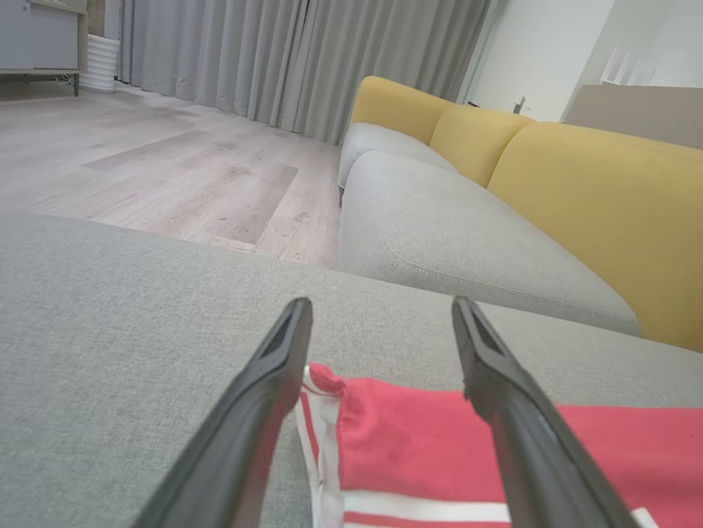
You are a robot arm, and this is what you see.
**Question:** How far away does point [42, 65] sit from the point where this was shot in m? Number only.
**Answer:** 2.05

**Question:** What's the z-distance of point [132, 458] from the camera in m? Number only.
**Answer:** 0.16

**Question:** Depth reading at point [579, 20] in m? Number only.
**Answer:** 1.71

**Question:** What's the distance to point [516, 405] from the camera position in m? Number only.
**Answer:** 0.07

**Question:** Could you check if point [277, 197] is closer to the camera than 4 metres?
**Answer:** yes

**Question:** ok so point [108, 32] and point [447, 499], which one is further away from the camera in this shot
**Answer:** point [108, 32]

